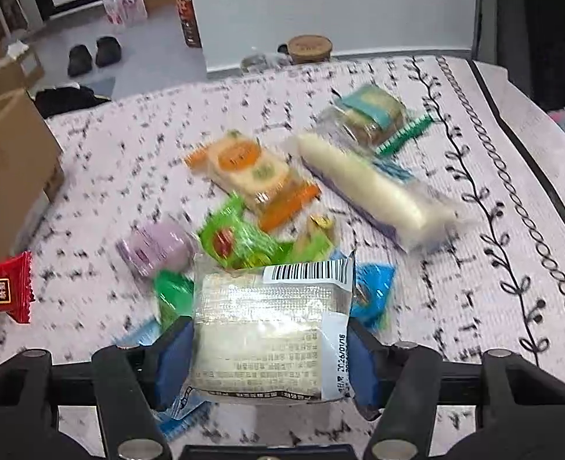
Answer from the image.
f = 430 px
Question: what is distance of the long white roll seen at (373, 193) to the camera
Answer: Depth: 25.4 cm.

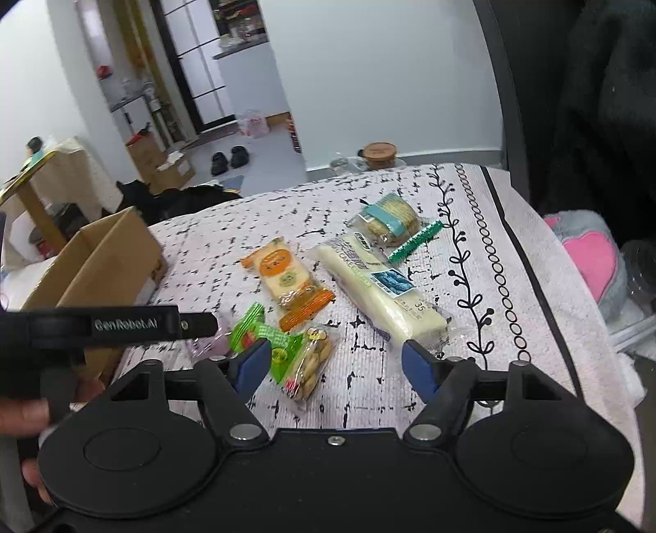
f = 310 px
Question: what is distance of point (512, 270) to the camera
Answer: Depth: 21.3 cm.

